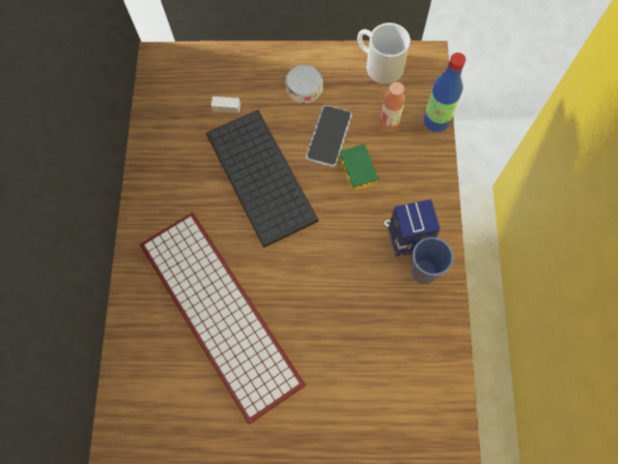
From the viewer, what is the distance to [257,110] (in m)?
1.394

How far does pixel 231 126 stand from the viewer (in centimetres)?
137.8

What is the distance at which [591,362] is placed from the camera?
1.444 metres

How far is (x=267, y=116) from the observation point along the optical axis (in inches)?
55.28

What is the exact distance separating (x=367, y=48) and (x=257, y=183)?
0.414 m

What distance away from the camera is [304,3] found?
1.749m

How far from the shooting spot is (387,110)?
1.321 meters

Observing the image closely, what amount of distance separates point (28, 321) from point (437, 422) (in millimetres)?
747

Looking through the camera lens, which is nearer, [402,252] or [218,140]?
[402,252]

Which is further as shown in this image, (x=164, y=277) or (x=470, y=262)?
(x=470, y=262)

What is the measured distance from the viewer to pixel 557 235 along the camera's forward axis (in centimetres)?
165.2

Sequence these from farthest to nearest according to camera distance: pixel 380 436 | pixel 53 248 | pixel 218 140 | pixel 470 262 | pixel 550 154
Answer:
pixel 470 262, pixel 550 154, pixel 218 140, pixel 380 436, pixel 53 248

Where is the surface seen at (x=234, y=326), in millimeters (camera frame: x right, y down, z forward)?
(-149, 187, 1226)

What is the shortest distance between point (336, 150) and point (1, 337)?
78.0 cm

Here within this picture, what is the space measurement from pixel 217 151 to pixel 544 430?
3.950ft

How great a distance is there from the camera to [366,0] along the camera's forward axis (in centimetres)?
173.5

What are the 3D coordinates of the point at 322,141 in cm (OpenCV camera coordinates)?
(2.9, -20.1, 137.1)
